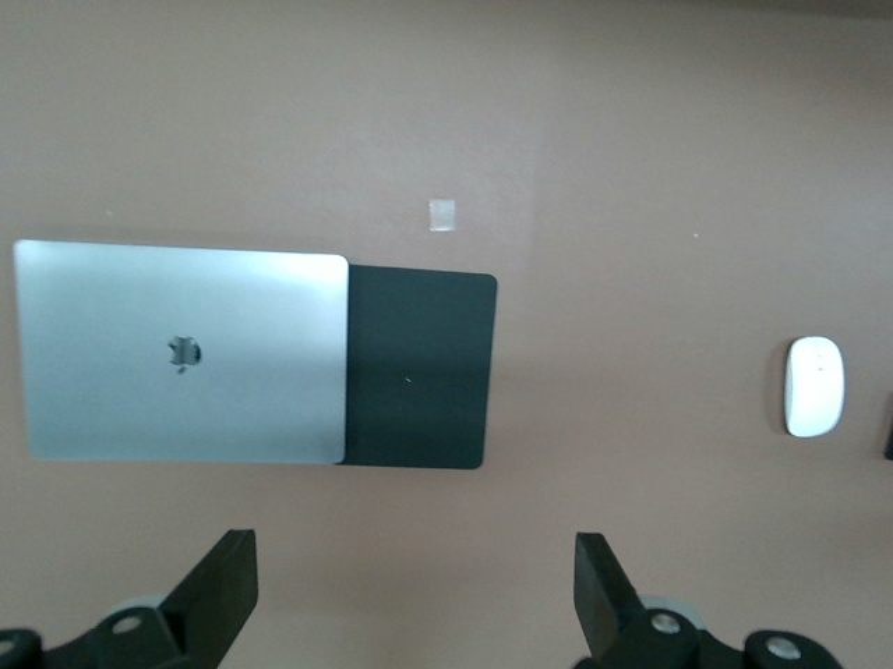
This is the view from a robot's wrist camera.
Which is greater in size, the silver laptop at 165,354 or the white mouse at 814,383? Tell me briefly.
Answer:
my pick is the silver laptop
